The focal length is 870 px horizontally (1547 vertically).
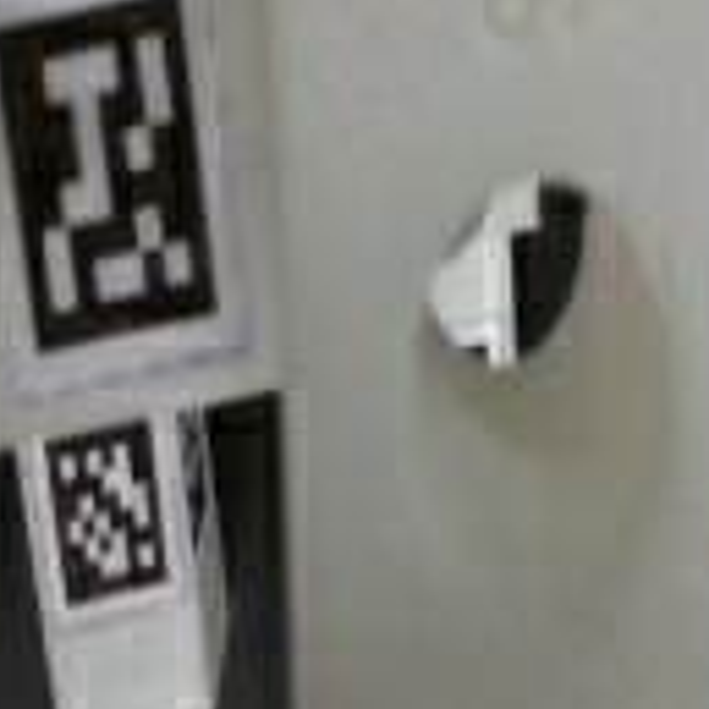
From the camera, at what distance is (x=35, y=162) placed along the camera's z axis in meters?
0.097

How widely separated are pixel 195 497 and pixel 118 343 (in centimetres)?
9.0

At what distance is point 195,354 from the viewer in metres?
0.099

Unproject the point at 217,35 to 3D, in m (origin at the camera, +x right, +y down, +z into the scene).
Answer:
(-0.014, -0.019, 0.094)

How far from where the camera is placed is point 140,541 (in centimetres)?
17.9

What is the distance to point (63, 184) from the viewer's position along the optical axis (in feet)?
0.318

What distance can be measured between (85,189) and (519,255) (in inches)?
4.57

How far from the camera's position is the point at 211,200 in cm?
9.6

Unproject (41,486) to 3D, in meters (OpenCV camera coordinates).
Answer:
(-0.060, 0.015, 0.177)

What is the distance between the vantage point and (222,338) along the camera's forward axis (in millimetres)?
98

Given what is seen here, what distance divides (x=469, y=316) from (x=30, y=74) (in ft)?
0.364

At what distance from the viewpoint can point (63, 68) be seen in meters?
0.095

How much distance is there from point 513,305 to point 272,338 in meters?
0.105

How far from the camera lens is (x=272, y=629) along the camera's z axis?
21.3 centimetres

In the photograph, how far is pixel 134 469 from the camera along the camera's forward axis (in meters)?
0.176

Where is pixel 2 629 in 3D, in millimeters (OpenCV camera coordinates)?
(-83, 37, 216)

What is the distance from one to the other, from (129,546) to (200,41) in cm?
9.8

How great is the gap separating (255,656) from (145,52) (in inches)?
5.28
